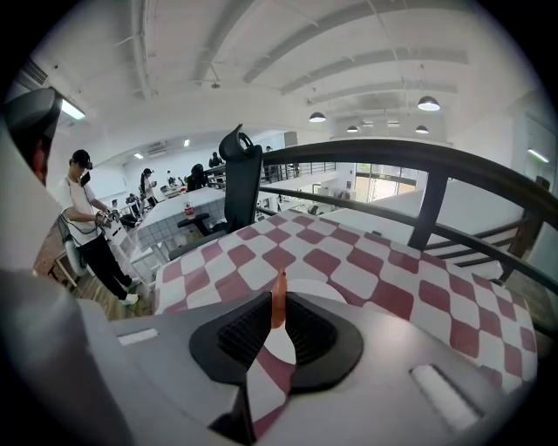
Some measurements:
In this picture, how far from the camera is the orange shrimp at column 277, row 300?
4.1 in.
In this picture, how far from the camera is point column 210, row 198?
41.9 in.
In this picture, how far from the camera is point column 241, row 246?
15.7 in.
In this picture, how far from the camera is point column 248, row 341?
2.7 in.
